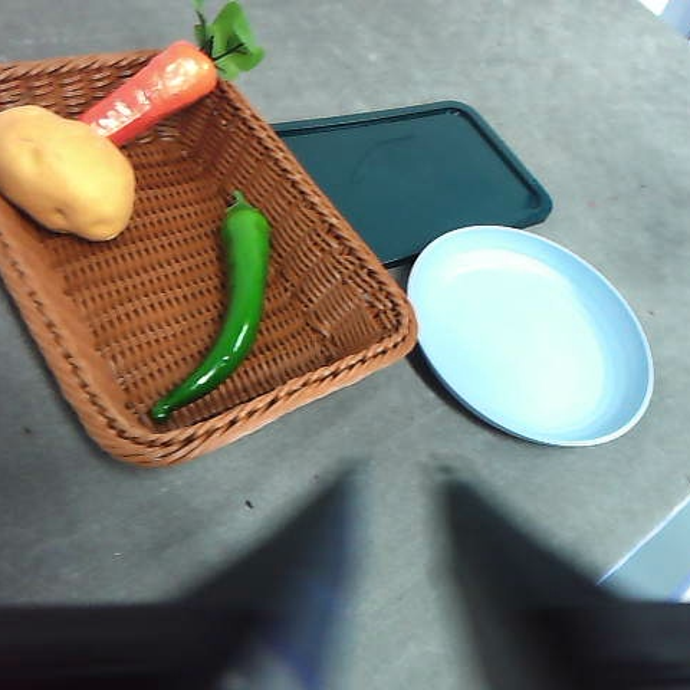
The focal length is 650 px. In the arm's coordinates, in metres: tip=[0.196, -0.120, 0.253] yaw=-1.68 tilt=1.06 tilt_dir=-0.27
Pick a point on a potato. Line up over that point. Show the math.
Potato: at (58, 170)
Where the gripper would land: below the image
Offset right in the image ≈ -0.155 m
Offset up in the image ≈ 0.254 m
Image right, in the arm's axes = (cos(yaw), sin(yaw)) = (cos(-1.68), sin(-1.68)) = (-0.109, -0.994)
Image up, in the arm's axes = (-sin(yaw), cos(yaw)) = (0.994, -0.109)
Move = offset right * image right + offset up * image up = -0.155 * (-0.109, -0.994) + 0.254 * (0.994, -0.109) = (0.269, 0.126) m
Target = tip + move = (0.196, -0.120) + (0.269, 0.126) = (0.465, 0.006) m
Length of the move = sqrt(0.269^2 + 0.126^2) = 0.297 m
Lined up already (within 0.02 m)? 0.297 >= 0.02, so no
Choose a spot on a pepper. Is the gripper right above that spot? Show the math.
Pepper: at (232, 295)
Where the gripper would land: below the image
Offset right in the image ≈ -0.050 m
Offset up in the image ≈ 0.222 m
Image right, in the arm's axes = (cos(yaw), sin(yaw)) = (cos(-1.68), sin(-1.68)) = (-0.109, -0.994)
Image up, in the arm's axes = (-sin(yaw), cos(yaw)) = (0.994, -0.109)
Move = offset right * image right + offset up * image up = -0.050 * (-0.109, -0.994) + 0.222 * (0.994, -0.109) = (0.226, 0.026) m
Target = tip + move = (0.196, -0.120) + (0.226, 0.026) = (0.422, -0.094) m
Length of the move = sqrt(0.226^2 + 0.026^2) = 0.227 m
Lined up (within 0.02 m)? 0.227 >= 0.02, so no
